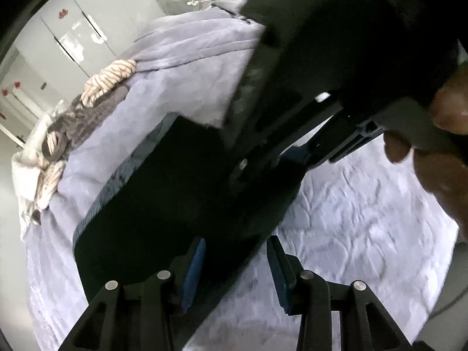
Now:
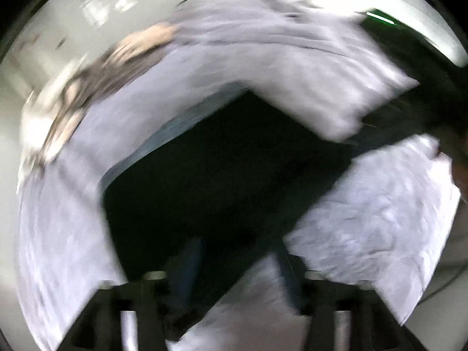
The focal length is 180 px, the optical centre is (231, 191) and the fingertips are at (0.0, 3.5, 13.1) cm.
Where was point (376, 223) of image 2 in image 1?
[361, 247]
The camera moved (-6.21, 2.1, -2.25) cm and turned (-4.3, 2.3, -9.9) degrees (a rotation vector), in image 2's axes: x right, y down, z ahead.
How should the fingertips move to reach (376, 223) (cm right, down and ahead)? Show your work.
In image 1: (361, 247)
Lens distortion: too large to triangulate
Depth ~ 15.5 cm
Right of the camera ~ 16.8 cm
Down from the camera ~ 3.8 cm
From the fingertips = (right, down, depth) - fingertips = (16.8, 3.8, 15.5) - (0.0, 3.5, 13.1) = (16.8, 0.3, 2.4) cm
Between the fingers? no
